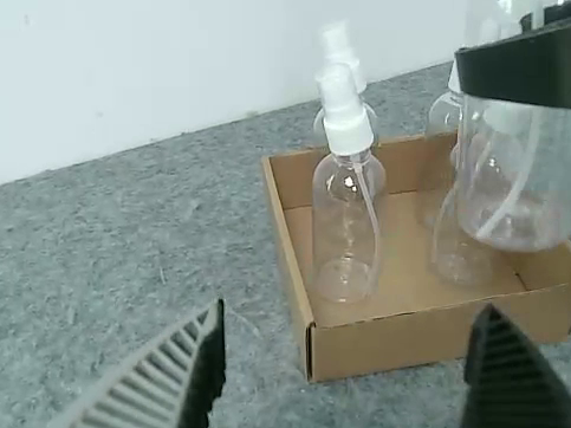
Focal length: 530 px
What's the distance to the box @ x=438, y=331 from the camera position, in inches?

10.9

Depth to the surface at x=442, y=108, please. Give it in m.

0.346

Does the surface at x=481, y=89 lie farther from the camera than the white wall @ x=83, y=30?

no

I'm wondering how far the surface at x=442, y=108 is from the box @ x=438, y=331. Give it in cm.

14.8

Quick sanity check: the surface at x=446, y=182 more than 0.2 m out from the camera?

yes

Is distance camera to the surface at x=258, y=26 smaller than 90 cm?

yes

